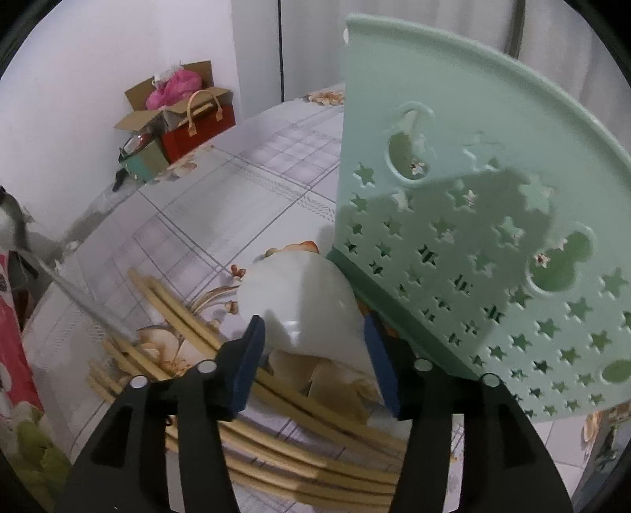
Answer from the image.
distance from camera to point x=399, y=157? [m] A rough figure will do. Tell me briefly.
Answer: The picture puts point x=399, y=157 at a depth of 0.07 metres.
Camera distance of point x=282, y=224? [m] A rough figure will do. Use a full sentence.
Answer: Seen from the camera, point x=282, y=224 lies at a depth of 0.19 metres.
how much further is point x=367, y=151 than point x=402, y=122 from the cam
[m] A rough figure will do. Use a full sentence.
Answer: Taking point x=402, y=122 as the reference, point x=367, y=151 is farther away by 0.02 metres.
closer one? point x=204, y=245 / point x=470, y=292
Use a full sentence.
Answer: Weighing point x=204, y=245 against point x=470, y=292 for camera distance, the nearer is point x=470, y=292.
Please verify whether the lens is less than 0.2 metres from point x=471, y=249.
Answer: yes
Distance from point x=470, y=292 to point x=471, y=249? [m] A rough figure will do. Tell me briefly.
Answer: The estimated distance from point x=470, y=292 to point x=471, y=249 is 0.02 metres.
